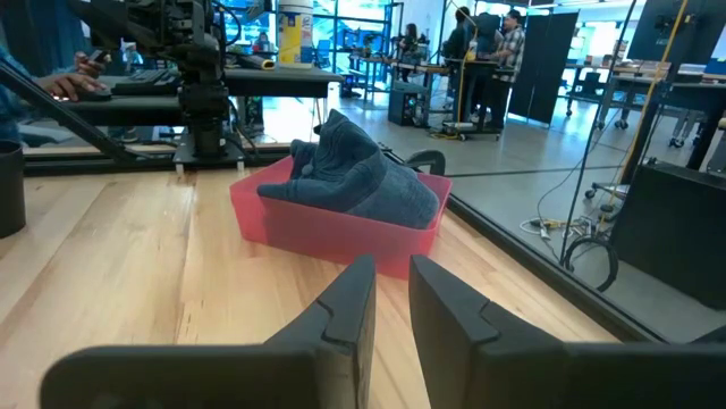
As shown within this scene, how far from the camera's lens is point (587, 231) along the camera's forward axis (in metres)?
2.299

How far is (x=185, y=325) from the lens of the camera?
32.5cm

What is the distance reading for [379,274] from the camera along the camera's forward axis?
416 millimetres

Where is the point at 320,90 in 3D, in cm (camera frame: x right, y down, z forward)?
(-12.0, -34.2, 108.3)

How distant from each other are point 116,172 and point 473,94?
4.370 m

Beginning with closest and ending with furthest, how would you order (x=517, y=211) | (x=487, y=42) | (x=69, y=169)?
(x=69, y=169) < (x=517, y=211) < (x=487, y=42)

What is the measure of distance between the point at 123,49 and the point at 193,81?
0.141 m

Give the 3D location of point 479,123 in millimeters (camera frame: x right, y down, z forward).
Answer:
(1448, -1015, 4479)

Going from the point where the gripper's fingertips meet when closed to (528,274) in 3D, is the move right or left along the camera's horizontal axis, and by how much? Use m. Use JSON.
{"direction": "right", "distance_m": 0.188}

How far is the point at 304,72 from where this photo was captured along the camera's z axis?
108.1 centimetres

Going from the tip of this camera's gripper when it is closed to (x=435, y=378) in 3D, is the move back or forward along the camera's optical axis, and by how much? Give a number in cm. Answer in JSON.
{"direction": "back", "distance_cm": 2.9}

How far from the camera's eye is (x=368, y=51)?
463.9cm

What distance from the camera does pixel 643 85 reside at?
2.479 m

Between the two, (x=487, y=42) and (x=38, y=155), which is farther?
(x=487, y=42)

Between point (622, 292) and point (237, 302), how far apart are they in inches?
79.76

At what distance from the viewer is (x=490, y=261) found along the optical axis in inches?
17.96

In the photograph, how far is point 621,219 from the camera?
2038mm

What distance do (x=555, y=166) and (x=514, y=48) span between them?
1440 millimetres

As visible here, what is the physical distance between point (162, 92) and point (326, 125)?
2.474 feet

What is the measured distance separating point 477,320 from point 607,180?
13.146 feet

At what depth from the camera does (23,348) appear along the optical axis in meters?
0.290

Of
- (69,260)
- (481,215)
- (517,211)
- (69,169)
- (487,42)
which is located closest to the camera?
(69,260)

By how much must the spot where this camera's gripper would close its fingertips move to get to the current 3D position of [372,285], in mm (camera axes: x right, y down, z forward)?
(-8, -1, -26)

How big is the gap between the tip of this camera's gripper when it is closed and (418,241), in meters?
0.278

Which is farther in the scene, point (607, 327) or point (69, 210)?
point (69, 210)

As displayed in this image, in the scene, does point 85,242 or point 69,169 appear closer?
point 85,242

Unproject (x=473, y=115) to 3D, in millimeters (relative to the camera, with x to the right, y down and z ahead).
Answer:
(1401, -1131, 4554)
